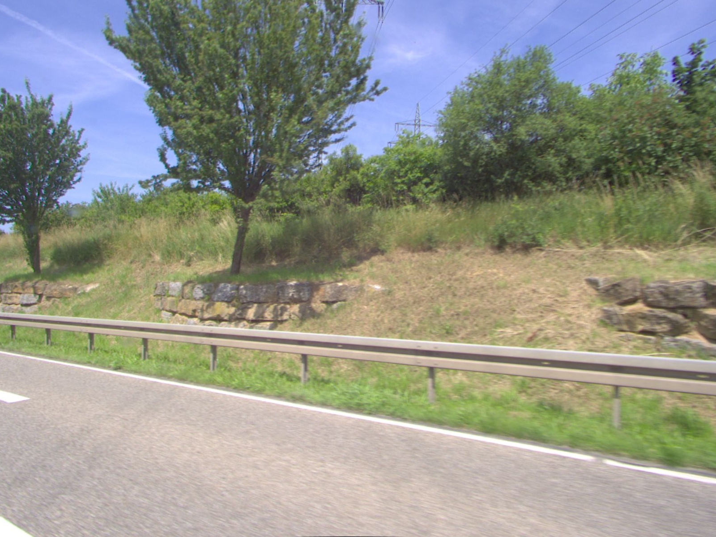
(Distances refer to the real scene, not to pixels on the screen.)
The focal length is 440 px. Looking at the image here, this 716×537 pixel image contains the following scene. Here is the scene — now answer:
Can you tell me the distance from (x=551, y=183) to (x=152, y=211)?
17.3 meters

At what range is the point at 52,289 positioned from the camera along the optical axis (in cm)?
1590

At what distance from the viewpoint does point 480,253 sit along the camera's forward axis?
9.91m

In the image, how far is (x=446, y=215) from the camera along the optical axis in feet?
38.1

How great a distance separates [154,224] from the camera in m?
18.3

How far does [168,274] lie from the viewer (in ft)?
47.0

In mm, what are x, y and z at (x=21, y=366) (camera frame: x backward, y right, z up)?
(-7973, -6245, -1750)

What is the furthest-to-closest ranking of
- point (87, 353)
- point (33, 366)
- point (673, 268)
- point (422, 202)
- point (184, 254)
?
point (184, 254) → point (422, 202) → point (87, 353) → point (33, 366) → point (673, 268)

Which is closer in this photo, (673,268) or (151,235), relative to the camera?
(673,268)

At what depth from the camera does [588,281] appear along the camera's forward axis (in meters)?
7.91

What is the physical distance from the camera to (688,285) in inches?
244

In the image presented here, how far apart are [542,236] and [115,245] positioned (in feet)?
54.7

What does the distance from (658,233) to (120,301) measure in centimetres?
1455

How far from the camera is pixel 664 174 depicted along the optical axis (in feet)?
32.1

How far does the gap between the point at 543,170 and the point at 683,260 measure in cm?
414

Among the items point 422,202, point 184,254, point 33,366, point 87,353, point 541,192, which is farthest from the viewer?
point 184,254

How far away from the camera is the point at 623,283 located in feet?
22.6

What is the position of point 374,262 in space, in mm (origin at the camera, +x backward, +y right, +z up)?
(-11058, 405, 148)

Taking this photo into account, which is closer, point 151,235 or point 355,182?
point 355,182

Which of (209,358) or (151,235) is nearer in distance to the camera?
(209,358)

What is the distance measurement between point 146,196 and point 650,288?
22.4 m

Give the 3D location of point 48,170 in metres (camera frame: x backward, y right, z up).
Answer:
(-15.73, -11.23, 3.41)

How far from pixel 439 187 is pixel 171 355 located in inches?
330
